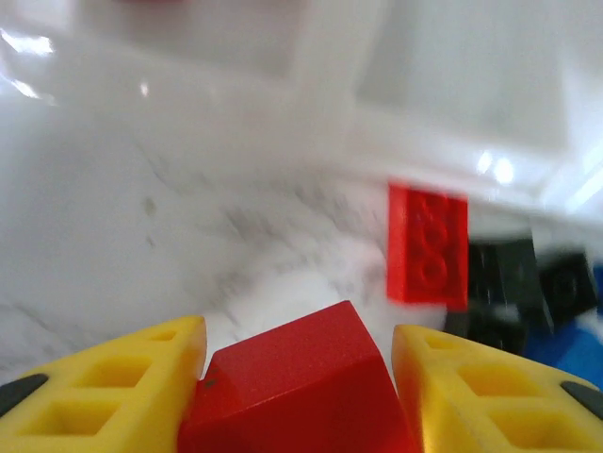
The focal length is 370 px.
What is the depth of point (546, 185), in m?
0.157
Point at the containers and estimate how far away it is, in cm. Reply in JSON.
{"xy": [330, 94], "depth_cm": 18.1}
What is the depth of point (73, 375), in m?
0.066
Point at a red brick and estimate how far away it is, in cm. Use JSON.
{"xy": [292, 396], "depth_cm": 7.1}
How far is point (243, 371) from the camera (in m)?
0.082
